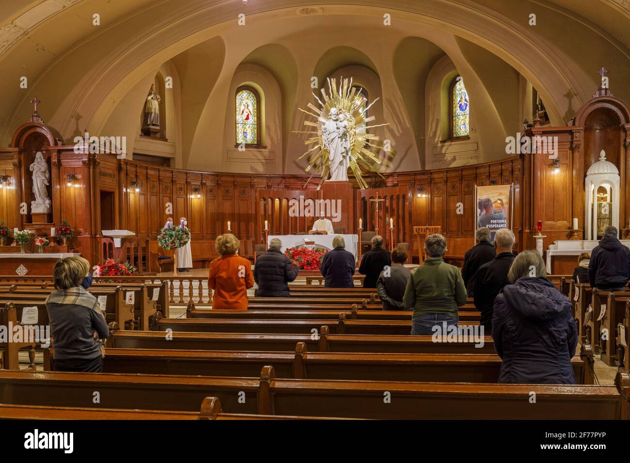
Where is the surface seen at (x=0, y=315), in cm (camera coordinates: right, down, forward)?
(-307, 82, 507)

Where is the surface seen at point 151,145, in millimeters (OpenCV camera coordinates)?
(-5377, -2828, 17078)

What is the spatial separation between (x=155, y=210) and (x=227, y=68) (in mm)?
5246

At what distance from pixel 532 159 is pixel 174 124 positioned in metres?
11.6

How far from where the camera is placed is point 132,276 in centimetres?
878

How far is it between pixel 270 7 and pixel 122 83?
14.4ft

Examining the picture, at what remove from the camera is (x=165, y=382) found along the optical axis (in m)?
2.67

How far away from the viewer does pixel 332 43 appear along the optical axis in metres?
18.0

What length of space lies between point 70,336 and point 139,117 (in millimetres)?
13907

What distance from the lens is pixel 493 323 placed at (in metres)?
2.99

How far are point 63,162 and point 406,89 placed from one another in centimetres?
1135

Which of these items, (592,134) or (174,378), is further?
(592,134)

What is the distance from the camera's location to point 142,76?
1423 cm

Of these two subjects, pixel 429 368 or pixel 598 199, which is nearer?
pixel 429 368

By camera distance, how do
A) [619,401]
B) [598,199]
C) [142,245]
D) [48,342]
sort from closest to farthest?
[619,401]
[48,342]
[598,199]
[142,245]

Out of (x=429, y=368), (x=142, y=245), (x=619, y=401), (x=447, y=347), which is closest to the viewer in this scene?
(x=619, y=401)

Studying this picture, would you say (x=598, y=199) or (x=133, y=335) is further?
(x=598, y=199)

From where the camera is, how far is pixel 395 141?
61.6 ft

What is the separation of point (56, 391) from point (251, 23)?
509 inches

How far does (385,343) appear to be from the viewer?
376cm

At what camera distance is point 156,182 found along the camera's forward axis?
16406 millimetres

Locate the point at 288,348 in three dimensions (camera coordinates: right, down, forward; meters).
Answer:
(-0.20, 0.88, 3.87)

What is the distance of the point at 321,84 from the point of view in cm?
1950
